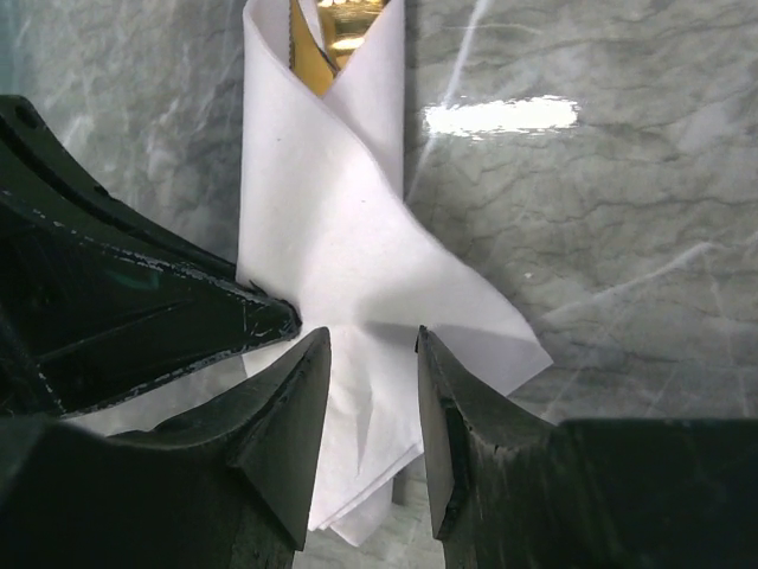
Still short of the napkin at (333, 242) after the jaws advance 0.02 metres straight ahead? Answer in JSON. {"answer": true}
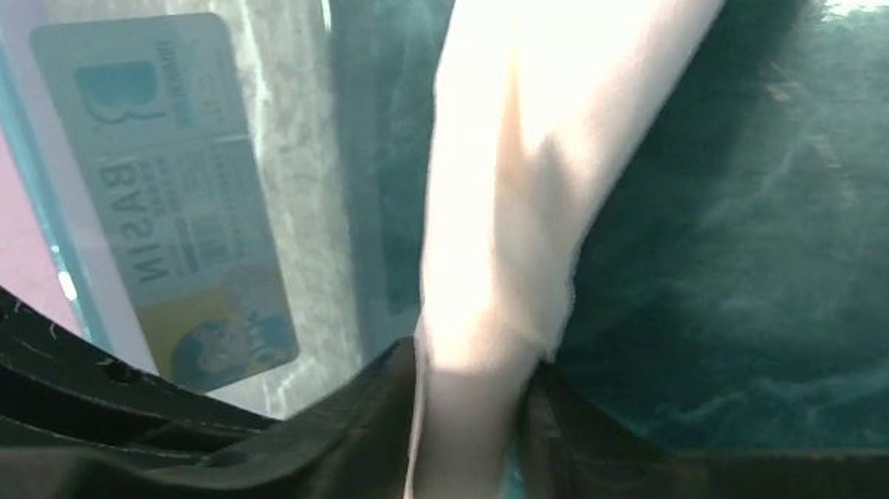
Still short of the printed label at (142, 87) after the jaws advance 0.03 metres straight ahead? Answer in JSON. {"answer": true}
